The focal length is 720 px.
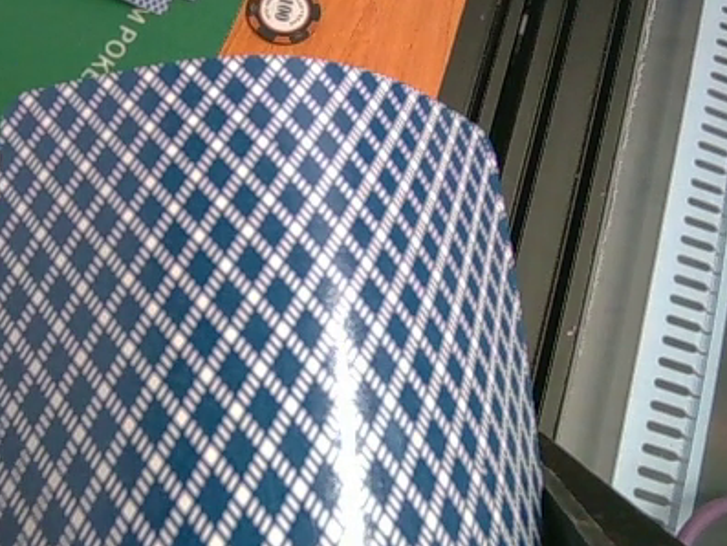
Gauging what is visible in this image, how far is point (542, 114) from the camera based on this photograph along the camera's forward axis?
398mm

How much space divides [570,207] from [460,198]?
0.326 meters

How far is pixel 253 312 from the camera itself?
0.200 feet

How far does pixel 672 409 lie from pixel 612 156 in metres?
0.133

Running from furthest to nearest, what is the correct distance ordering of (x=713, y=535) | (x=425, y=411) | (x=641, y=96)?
(x=641, y=96)
(x=713, y=535)
(x=425, y=411)

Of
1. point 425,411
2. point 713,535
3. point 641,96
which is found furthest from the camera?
point 641,96

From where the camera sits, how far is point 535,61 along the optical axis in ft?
1.307

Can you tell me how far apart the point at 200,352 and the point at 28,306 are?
20mm

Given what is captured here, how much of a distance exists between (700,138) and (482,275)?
1.227ft

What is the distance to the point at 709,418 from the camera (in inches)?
14.70

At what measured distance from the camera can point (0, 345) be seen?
6.8cm

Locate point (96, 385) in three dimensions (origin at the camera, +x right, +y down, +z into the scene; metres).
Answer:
(-0.023, 0.010, 0.062)

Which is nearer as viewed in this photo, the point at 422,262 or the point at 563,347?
the point at 422,262

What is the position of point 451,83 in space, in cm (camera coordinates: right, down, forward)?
(4.8, -10.3, 38.8)

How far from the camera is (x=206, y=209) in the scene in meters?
0.064

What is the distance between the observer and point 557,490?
80 mm

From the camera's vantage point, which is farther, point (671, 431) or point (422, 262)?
point (671, 431)

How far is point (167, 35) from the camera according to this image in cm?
36.5

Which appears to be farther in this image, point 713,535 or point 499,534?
point 713,535

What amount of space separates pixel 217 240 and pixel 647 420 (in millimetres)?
349

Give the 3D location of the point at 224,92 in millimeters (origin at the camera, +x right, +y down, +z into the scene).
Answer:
(-13, -17, 67)

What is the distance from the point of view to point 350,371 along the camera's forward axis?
0.061 m

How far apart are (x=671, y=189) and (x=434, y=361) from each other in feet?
1.203
